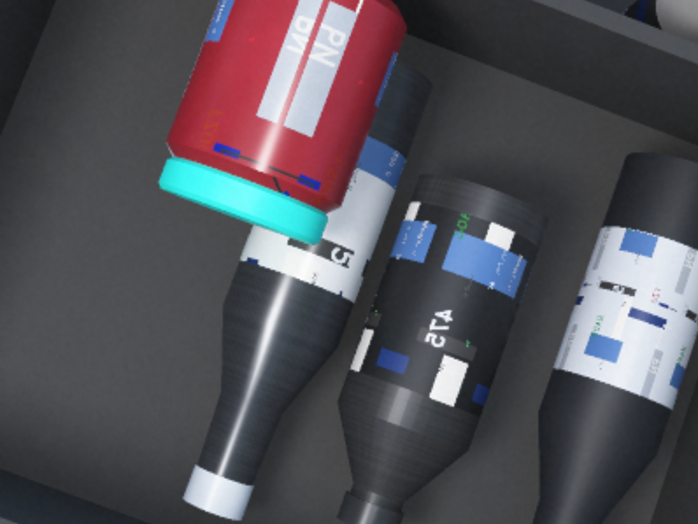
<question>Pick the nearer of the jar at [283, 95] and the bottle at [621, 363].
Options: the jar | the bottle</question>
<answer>the jar</answer>
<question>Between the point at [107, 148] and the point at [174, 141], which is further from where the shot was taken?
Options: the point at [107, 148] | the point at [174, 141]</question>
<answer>the point at [107, 148]</answer>
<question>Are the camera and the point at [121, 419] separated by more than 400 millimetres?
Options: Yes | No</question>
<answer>Yes</answer>
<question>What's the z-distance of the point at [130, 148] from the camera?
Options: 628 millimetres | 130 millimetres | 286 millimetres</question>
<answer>628 millimetres</answer>
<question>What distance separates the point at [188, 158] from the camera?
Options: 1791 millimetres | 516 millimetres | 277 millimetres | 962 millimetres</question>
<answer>516 millimetres</answer>
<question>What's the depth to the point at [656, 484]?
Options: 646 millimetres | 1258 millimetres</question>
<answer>646 millimetres</answer>
